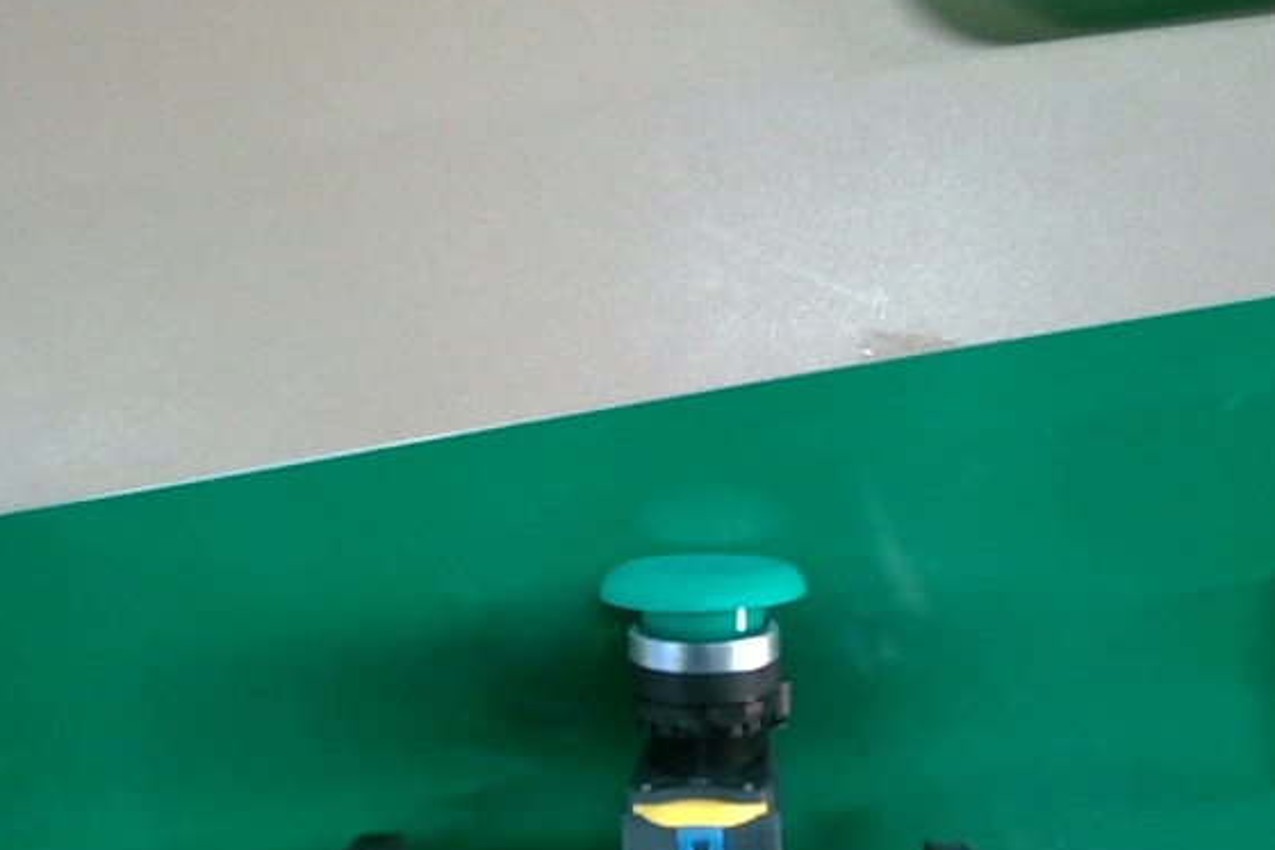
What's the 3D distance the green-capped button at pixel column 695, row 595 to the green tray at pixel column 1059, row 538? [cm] 7.6 centimetres
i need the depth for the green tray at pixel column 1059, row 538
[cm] 18.0 centimetres
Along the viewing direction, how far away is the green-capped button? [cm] 16.6 centimetres
